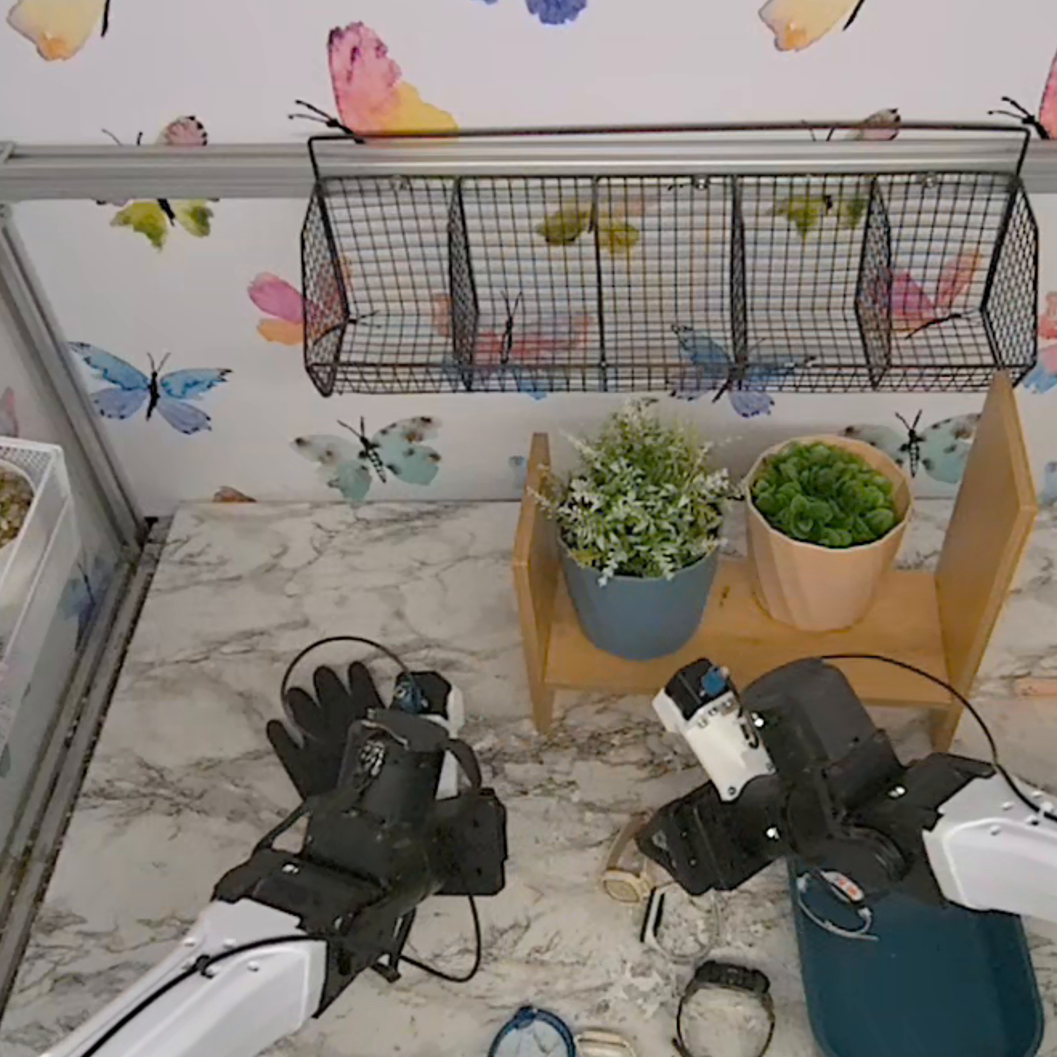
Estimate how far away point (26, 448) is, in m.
0.770
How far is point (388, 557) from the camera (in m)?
1.201
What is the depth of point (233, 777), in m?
1.043
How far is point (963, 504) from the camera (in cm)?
101.9
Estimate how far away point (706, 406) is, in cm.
119.0
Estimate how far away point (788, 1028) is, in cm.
90.2
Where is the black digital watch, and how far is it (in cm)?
(732, 972), 87.4 cm
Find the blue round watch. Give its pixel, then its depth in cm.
(531, 1052), 89.0 cm
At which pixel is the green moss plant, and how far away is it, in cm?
(820, 493), 98.1 cm
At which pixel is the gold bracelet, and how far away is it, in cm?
(599, 1041), 87.9 cm
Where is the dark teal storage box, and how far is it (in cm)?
(963, 1009), 89.7 cm
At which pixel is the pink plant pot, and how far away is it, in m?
(826, 515), 0.977 m
